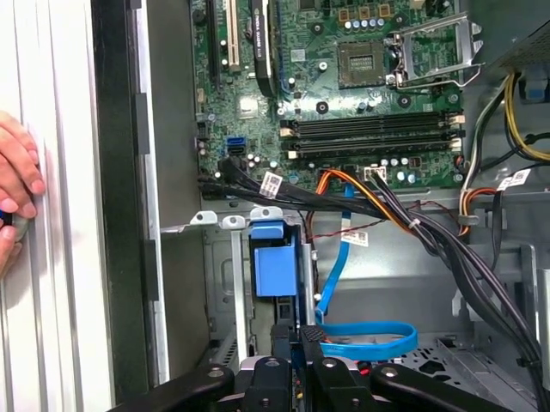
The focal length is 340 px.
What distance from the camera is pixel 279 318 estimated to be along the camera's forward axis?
0.187 meters

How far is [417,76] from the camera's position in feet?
0.999

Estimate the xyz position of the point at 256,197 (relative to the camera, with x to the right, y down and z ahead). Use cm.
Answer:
(-1.3, -0.9, 26.6)

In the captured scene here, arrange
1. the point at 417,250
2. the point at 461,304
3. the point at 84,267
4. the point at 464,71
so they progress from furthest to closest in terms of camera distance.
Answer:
the point at 84,267, the point at 417,250, the point at 464,71, the point at 461,304

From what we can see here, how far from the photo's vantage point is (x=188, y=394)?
9.6 centimetres

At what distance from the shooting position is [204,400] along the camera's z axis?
9.9cm

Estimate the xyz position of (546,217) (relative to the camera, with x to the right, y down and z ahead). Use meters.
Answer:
(0.170, 0.005, 0.209)

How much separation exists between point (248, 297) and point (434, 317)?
0.225m

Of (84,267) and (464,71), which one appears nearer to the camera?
(464,71)

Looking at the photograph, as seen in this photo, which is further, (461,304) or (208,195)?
(208,195)

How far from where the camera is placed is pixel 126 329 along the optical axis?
172 mm

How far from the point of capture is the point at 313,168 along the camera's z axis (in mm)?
316

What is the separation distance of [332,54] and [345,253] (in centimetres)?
18.7

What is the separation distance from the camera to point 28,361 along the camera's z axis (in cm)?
36.5

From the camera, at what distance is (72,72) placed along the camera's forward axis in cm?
36.0

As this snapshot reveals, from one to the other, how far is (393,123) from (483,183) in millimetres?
101

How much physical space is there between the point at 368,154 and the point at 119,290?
230mm

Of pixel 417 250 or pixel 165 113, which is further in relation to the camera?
pixel 417 250

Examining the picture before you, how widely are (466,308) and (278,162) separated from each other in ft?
0.658

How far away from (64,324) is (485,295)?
1.286 feet

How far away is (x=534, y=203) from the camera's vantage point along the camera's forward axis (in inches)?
8.59

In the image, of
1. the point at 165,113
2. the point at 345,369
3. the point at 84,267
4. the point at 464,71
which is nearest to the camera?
the point at 345,369

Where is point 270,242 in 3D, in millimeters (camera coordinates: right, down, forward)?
(-1, 18, 184)
